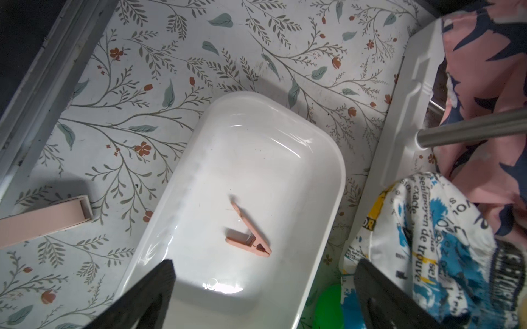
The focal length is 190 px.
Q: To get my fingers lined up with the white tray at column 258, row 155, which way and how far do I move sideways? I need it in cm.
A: left by 0.6
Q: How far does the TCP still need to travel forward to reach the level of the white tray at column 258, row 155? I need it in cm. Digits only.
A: 15.8
